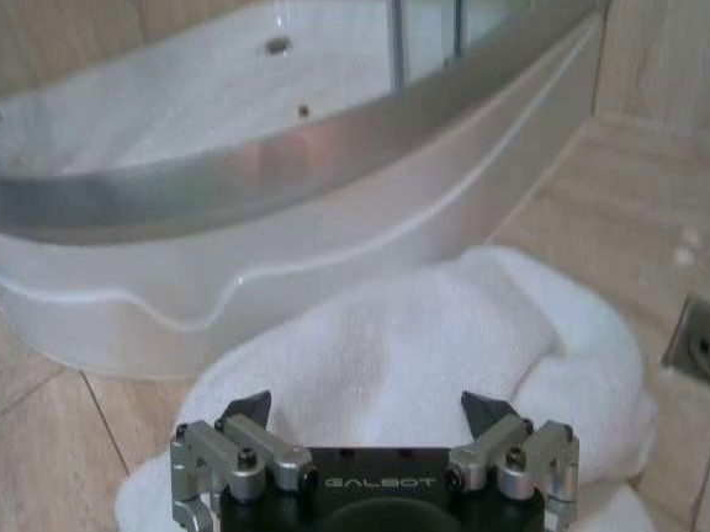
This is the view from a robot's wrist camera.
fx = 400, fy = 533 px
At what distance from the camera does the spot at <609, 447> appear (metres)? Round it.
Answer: 0.23 metres
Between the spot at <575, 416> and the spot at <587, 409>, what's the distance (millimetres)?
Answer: 10 millimetres
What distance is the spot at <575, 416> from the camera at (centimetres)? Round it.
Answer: 24 centimetres
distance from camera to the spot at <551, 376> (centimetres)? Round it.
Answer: 25 centimetres
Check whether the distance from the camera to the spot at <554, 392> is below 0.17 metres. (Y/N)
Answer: N
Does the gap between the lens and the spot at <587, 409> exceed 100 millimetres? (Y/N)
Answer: Y
